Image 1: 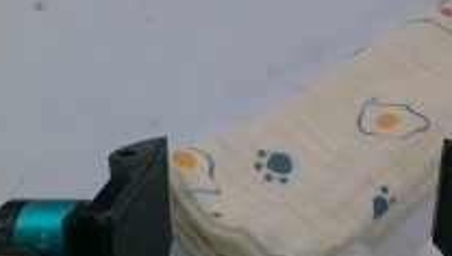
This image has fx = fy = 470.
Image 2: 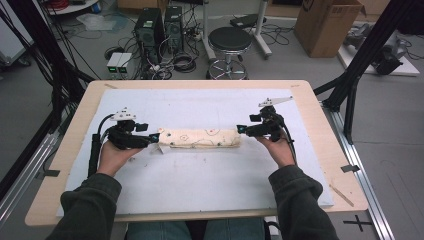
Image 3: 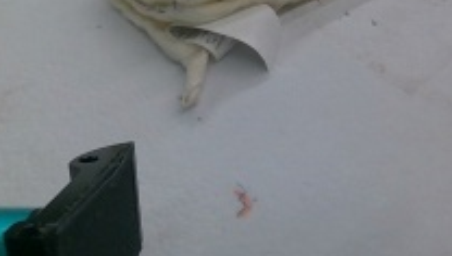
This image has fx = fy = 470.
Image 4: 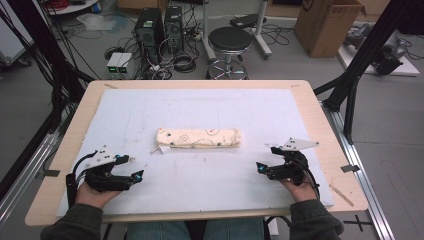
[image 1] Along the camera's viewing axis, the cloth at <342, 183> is 171 millimeters out.
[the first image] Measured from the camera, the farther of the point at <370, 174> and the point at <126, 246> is the point at <370, 174>.
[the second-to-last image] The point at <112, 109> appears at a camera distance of 190 millimeters.
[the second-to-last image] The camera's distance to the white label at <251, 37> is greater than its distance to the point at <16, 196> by 37 millimeters.
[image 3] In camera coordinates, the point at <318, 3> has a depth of 239 millimeters.
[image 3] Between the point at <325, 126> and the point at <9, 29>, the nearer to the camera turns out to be the point at <325, 126>.
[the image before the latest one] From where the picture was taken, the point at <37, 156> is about 175 millimeters away.
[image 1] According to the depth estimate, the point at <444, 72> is 223 millimeters from the camera.
